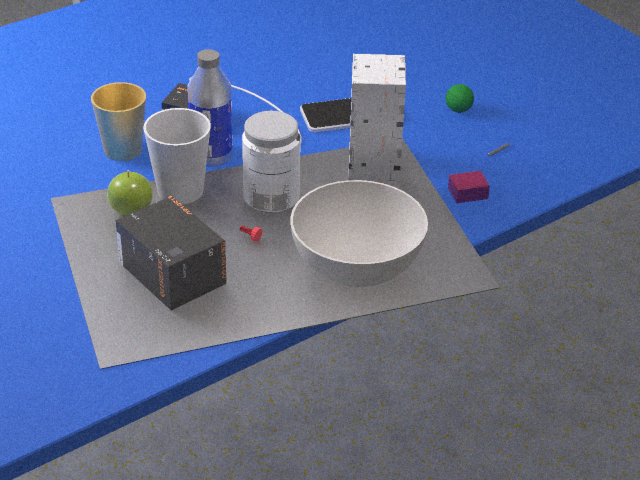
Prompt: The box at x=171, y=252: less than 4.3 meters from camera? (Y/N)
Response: Y

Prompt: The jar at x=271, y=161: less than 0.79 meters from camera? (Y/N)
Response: N

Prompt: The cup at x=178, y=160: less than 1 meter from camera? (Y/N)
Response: N

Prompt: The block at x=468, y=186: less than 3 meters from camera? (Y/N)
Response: Y

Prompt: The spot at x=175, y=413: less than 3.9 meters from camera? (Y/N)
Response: Y

